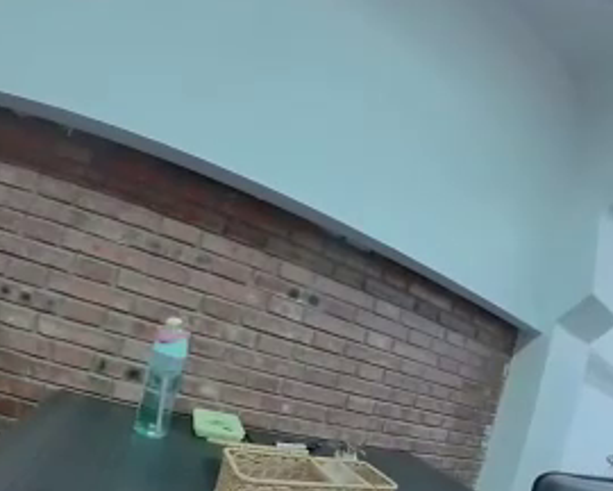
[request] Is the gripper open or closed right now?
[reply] Can't tell, the gripper isn't visible in this photo.
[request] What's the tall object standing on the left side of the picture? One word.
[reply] bottle
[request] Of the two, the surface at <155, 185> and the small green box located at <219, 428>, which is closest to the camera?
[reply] The small green box located at <219, 428>
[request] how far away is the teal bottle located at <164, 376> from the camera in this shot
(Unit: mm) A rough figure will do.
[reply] 711 mm
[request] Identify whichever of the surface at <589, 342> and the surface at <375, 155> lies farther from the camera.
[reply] The surface at <589, 342>
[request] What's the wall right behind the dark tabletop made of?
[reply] reddish-brown brick
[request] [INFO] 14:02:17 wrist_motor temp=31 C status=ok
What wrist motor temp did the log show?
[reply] 31 C
